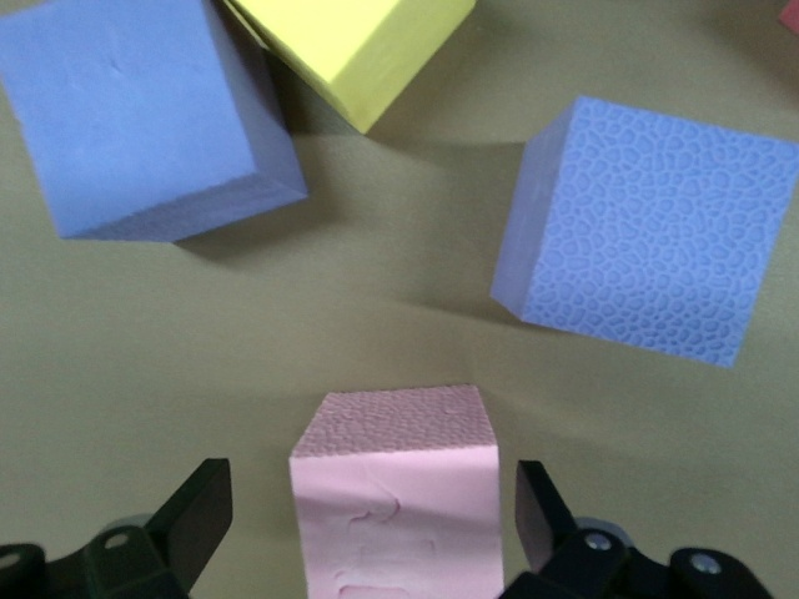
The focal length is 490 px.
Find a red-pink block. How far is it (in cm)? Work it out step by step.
Pixel: (395, 468)
Opposite edges: (295, 498), (498, 491)
Apparent size = √((498 − 295)² + (498 − 491)²) = 203 px
True size ≈ 5.8 cm
Distance = focal length × true size ÷ apparent size = 490 × 5.8 ÷ 203 = 14.0 cm
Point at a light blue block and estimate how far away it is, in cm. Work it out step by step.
Pixel: (647, 212)
Opposite edges: (620, 341), (670, 116)
Apparent size = √((670 − 620)² + (341 − 116)²) = 230 px
True size ≈ 6.0 cm
Distance = focal length × true size ÷ apparent size = 490 × 6.0 ÷ 230 = 12.8 cm
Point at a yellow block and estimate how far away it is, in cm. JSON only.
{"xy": [356, 50], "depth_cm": 12.4}
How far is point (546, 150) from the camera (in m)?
0.145
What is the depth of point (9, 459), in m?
0.207
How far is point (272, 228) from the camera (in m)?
0.190
